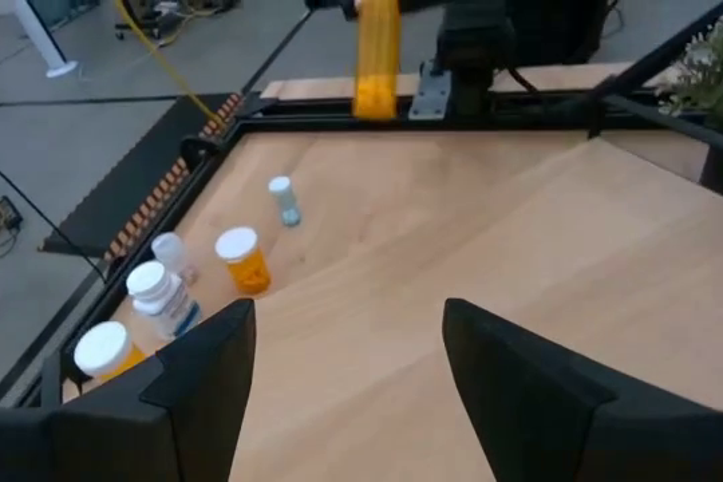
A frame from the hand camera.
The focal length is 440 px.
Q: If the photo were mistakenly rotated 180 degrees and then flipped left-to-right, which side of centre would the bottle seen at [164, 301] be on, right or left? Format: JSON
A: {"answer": "left"}
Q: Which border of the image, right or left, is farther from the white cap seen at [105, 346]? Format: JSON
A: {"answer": "right"}
